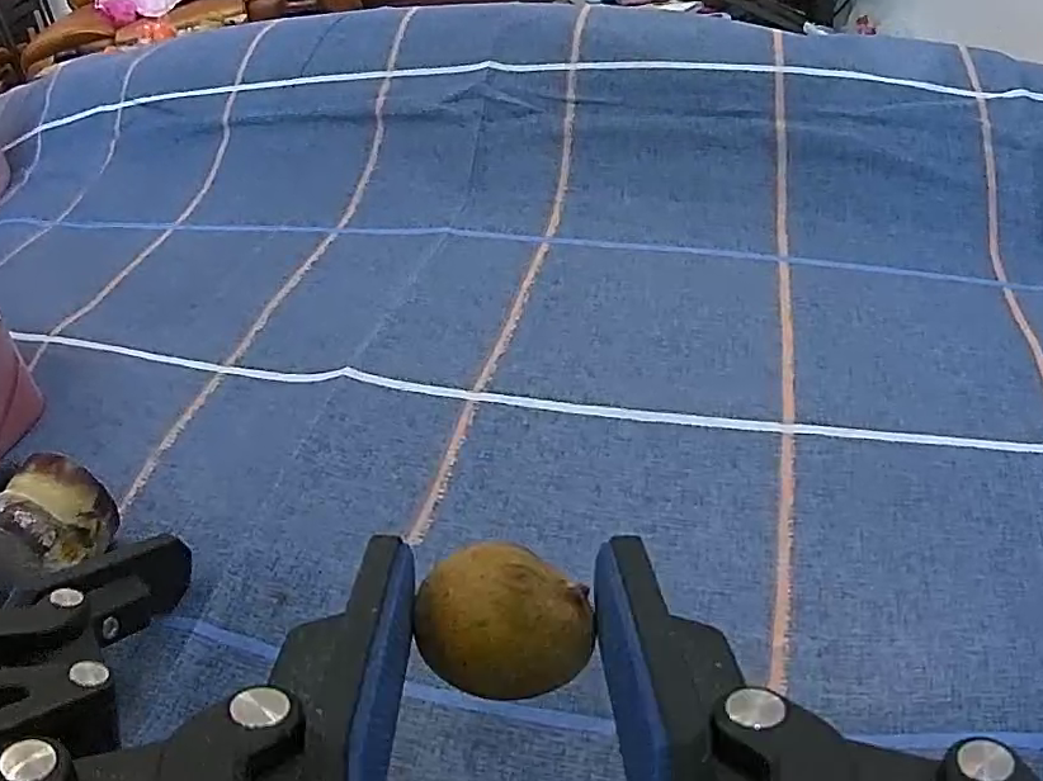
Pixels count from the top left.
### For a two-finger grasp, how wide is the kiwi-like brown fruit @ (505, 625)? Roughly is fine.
3 cm

